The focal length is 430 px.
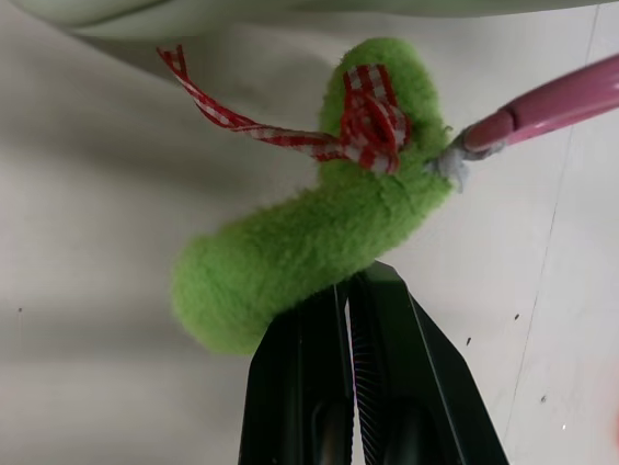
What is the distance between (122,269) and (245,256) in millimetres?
39

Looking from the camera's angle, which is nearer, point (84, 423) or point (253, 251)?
point (253, 251)

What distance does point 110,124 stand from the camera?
3.50 inches

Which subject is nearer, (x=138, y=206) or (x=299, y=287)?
(x=299, y=287)

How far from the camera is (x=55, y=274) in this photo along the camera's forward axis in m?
0.090

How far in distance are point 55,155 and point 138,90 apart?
0.070 ft

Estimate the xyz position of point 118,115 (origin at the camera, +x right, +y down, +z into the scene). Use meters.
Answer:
(-0.040, -0.024, 0.089)

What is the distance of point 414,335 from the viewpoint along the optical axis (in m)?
0.065

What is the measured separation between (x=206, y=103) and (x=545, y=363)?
227 mm

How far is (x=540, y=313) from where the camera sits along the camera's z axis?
0.219m

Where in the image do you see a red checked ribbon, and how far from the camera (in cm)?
(364, 121), 7.3 cm

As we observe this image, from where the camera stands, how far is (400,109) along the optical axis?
0.074 m

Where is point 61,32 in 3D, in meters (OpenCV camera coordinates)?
(-0.046, -0.037, 0.079)

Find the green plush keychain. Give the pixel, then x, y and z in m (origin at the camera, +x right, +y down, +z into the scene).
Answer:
[316, 229], at (0.001, 0.000, 0.069)

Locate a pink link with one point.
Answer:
[569, 102]

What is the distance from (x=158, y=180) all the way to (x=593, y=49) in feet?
0.687

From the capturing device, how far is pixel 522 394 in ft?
0.725

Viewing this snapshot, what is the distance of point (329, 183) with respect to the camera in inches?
2.94

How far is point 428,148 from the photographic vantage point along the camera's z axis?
71 mm
